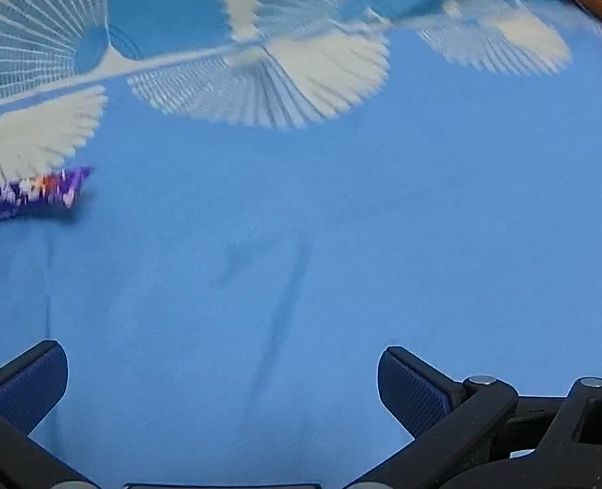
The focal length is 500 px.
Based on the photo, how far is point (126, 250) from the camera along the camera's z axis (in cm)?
30.8

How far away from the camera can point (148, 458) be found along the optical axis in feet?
0.705

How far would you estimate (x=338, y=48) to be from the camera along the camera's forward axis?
19.19 inches

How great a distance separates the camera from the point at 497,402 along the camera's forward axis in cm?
8.5

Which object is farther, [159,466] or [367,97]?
[367,97]

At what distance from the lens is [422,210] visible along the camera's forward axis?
13.17 inches

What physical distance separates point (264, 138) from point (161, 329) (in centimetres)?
18.7

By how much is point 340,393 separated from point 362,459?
3.7cm

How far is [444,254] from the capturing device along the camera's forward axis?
307mm

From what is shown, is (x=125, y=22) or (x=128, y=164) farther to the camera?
(x=125, y=22)

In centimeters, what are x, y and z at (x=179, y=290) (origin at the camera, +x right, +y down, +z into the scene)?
(-7.0, 2.7, 28.6)

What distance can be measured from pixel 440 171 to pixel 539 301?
0.420 feet

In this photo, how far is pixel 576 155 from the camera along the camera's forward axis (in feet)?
1.264

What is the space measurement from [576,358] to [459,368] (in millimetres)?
74

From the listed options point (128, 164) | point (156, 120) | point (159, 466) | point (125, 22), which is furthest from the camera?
point (125, 22)

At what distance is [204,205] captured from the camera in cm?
33.8

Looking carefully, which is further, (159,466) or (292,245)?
(292,245)

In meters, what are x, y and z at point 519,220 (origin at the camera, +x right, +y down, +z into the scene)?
(0.154, -0.016, 0.329)

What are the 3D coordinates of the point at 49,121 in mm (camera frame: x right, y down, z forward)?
(-231, -115, 415)

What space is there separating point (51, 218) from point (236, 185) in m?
0.135

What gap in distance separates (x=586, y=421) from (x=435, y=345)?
0.180m

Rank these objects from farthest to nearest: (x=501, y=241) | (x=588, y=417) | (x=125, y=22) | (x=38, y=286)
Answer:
1. (x=125, y=22)
2. (x=501, y=241)
3. (x=38, y=286)
4. (x=588, y=417)

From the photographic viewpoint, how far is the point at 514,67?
1.603 ft
